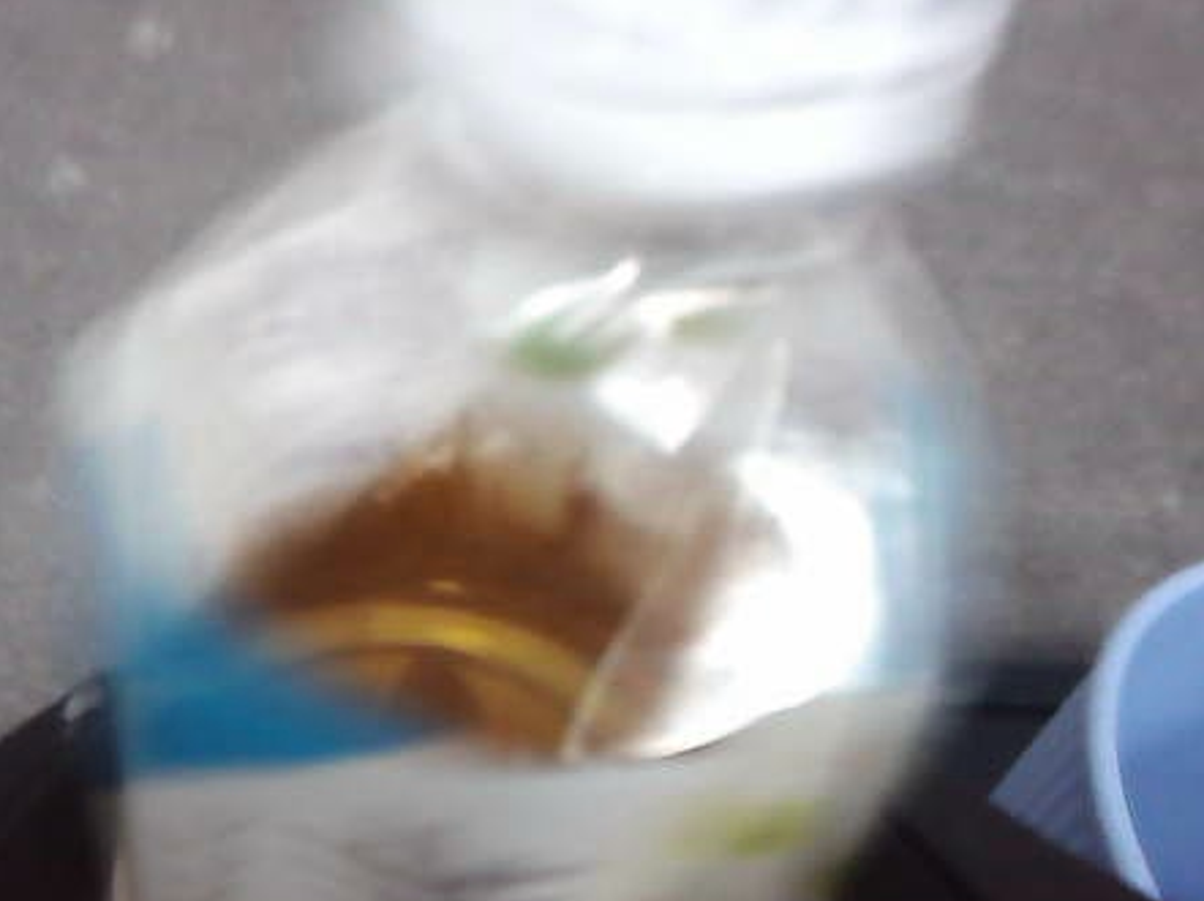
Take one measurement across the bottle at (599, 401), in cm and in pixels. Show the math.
Real size ~ 23.1 cm
Endpoints: (95, 328), (963, 454)
Apparent size = sqrt((963 - 95)**2 + (454 - 328)**2) = 877 px
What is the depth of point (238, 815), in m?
0.097
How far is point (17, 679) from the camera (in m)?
0.257
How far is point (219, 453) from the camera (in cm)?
17.5
